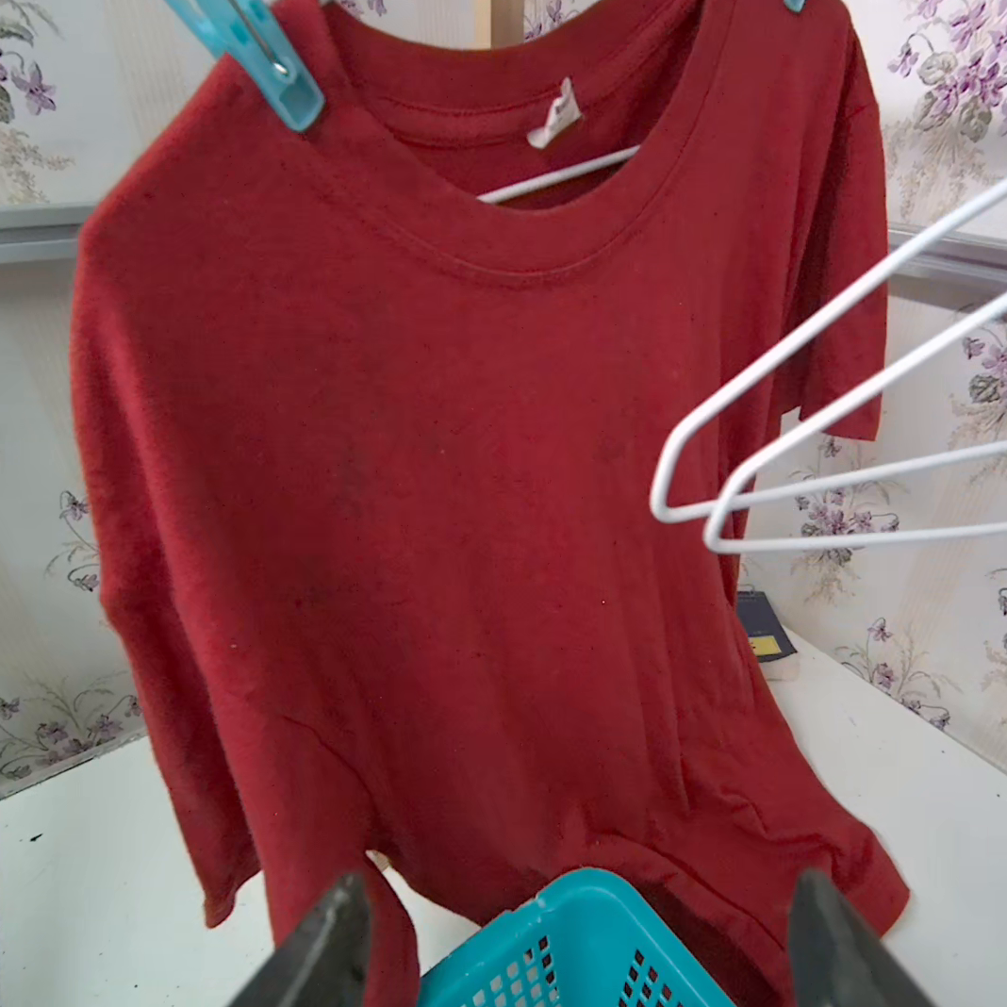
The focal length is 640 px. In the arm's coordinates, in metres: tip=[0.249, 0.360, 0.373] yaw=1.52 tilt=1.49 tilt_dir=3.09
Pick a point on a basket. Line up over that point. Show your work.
Basket: at (576, 989)
Spot straight below the gripper: below the picture
Offset right in the picture: about 0.005 m
Offset up in the picture: about 0.140 m
Picture right, in the arm's axes = (cos(yaw), sin(yaw)) = (cos(1.52), sin(1.52)) = (0.051, 0.999)
Picture up, in the arm's axes = (-sin(yaw), cos(yaw)) = (-0.999, 0.051)
Move = offset right * picture right + offset up * picture up = 0.005 * (0.051, 0.999) + 0.140 * (-0.999, 0.051) = (-0.140, 0.012) m
Target = tip + move = (0.249, 0.360) + (-0.140, 0.012) = (0.109, 0.372) m
Length of the move = sqrt((-0.140)^2 + 0.012^2) = 0.141 m
Lined up before moving (within 0.02 m)? 0.141 >= 0.02, so no
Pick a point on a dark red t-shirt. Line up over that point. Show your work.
Dark red t-shirt: at (387, 376)
Spot straight below the gripper: below the picture
Offset right in the picture: about -0.071 m
Offset up in the picture: about 0.175 m
Picture right, in the arm's axes = (cos(yaw), sin(yaw)) = (cos(1.52), sin(1.52)) = (0.051, 0.999)
Picture up, in the arm's axes = (-sin(yaw), cos(yaw)) = (-0.999, 0.051)
Move = offset right * picture right + offset up * picture up = -0.071 * (0.051, 0.999) + 0.175 * (-0.999, 0.051) = (-0.178, -0.062) m
Target = tip + move = (0.249, 0.360) + (-0.178, -0.062) = (0.071, 0.298) m
Length of the move = sqrt((-0.178)^2 + (-0.062)^2) = 0.188 m
Lined up before moving (within 0.02 m)? 0.188 >= 0.02, so no
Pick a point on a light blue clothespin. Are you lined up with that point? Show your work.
Light blue clothespin: at (237, 26)
Spot straight below the gripper: below the picture
Offset right in the picture: about -0.092 m
Offset up in the picture: about 0.151 m
Picture right, in the arm's axes = (cos(yaw), sin(yaw)) = (cos(1.52), sin(1.52)) = (0.051, 0.999)
Picture up, in the arm's axes = (-sin(yaw), cos(yaw)) = (-0.999, 0.051)
Move = offset right * picture right + offset up * picture up = -0.092 * (0.051, 0.999) + 0.151 * (-0.999, 0.051) = (-0.156, -0.084) m
Target = tip + move = (0.249, 0.360) + (-0.156, -0.084) = (0.093, 0.276) m
Length of the move = sqrt((-0.156)^2 + (-0.084)^2) = 0.177 m
Lined up (within 0.02 m)? 0.177 >= 0.02, so no
